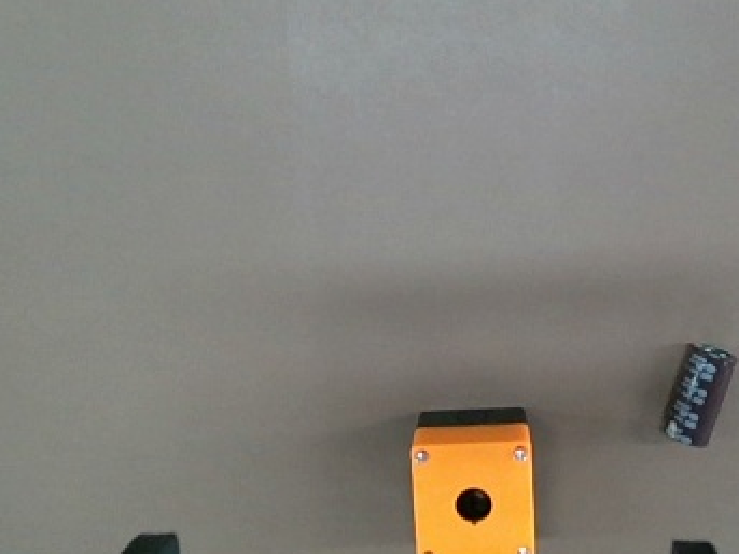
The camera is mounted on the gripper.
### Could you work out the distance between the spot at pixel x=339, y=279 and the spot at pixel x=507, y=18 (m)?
0.196

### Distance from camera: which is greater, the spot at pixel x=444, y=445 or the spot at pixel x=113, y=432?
spot at pixel x=113, y=432

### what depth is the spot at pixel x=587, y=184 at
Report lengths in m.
0.517

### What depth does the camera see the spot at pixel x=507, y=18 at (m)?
0.505

